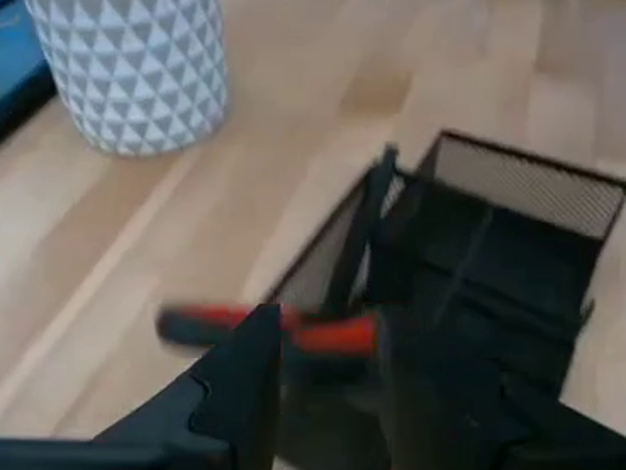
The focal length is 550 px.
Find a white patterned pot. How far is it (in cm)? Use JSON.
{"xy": [129, 34], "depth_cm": 33.9}
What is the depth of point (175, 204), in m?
0.376
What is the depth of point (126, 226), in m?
0.364
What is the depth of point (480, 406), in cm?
6.5
